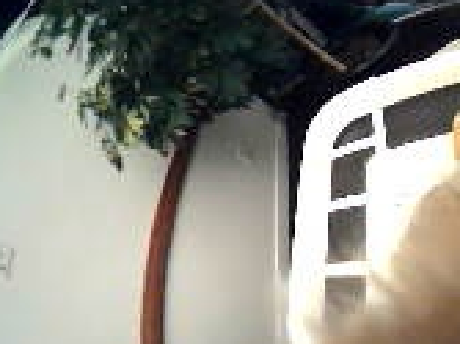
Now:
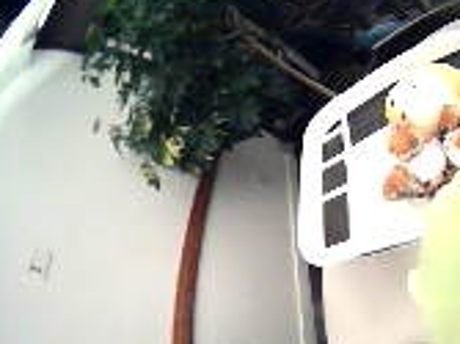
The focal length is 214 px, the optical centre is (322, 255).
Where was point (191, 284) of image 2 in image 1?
[161, 277]
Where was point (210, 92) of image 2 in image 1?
[187, 52]
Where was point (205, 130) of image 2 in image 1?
[176, 101]
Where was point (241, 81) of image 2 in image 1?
[228, 39]
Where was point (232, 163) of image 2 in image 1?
[213, 133]
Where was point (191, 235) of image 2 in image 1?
[162, 218]
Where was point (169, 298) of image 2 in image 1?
[136, 293]
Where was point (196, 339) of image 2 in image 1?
[167, 337]
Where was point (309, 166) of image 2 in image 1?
[312, 193]
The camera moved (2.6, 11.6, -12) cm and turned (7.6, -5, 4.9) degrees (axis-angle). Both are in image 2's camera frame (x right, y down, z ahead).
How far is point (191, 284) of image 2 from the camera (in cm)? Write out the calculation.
Match in image 1: (161, 277)
Lens distortion: too large to triangulate
Depth ≈ 95.4 cm
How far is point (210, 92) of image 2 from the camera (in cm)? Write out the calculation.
Match in image 1: (187, 52)
Lens distortion: too large to triangulate
Depth ≈ 54.9 cm
